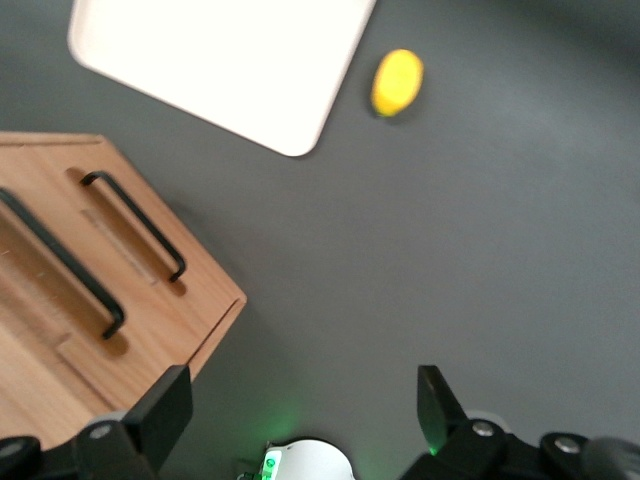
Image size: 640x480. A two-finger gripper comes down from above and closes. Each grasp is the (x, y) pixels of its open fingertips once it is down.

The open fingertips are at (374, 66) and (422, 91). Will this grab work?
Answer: Yes

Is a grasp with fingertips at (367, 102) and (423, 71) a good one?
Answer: Yes

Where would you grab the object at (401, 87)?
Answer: [[369, 78], [421, 93]]

